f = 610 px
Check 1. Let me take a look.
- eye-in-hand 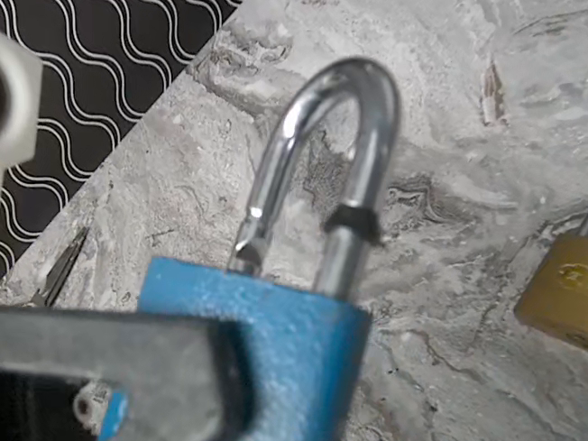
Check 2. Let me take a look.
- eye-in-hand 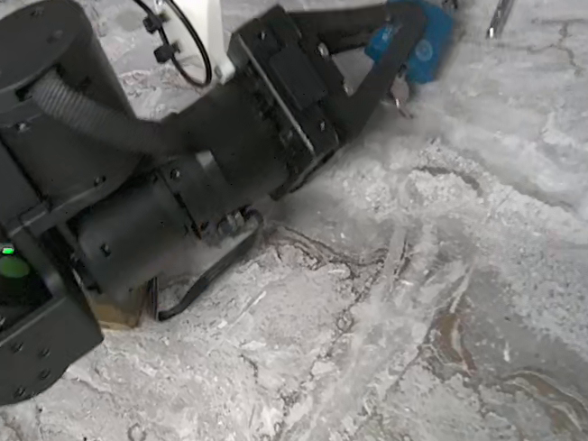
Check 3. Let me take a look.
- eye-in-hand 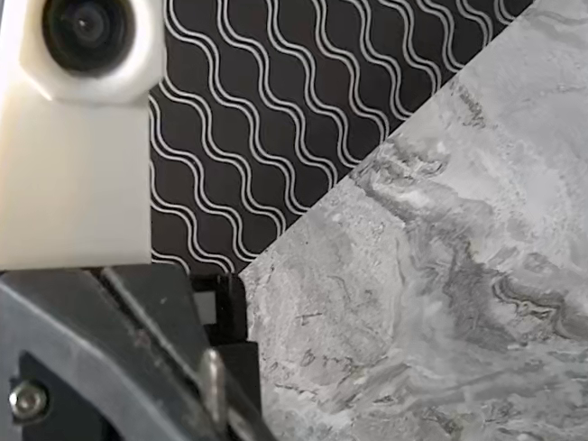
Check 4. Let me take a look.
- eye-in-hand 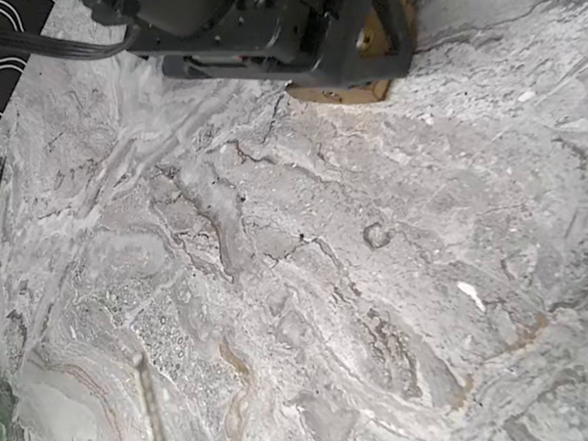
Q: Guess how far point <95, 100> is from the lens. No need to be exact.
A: Approx. 48 centimetres.
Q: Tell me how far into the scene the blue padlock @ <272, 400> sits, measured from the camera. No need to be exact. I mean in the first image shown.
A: Approx. 8 centimetres.
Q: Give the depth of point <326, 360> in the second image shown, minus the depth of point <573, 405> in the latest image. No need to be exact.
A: 9 centimetres.
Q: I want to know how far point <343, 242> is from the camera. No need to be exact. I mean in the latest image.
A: Approx. 29 centimetres.
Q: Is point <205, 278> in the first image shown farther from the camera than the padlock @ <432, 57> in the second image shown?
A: No.
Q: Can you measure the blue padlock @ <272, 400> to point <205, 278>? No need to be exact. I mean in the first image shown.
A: Approx. 2 centimetres.
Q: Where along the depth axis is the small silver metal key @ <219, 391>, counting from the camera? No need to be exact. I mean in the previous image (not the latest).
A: Approx. 8 centimetres.
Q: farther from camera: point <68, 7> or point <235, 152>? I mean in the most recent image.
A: Point <68, 7>.
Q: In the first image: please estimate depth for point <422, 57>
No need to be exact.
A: Approx. 45 centimetres.
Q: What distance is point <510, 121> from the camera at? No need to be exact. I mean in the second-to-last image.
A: Approx. 59 centimetres.
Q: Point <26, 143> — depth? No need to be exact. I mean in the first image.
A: Approx. 15 centimetres.
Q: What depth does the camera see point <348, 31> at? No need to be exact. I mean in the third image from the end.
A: Approx. 32 centimetres.
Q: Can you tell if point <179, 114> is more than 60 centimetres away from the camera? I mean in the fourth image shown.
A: No.
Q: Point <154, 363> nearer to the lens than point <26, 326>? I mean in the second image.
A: No.
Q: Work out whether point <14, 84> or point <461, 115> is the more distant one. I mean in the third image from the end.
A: Point <461, 115>.
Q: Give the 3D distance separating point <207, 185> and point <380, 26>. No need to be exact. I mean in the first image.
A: Approx. 17 centimetres.
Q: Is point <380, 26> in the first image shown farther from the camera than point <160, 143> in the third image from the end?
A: Yes.
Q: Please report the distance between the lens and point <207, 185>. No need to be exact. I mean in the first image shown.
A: Approx. 47 centimetres.
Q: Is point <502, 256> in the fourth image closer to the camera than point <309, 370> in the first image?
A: No.
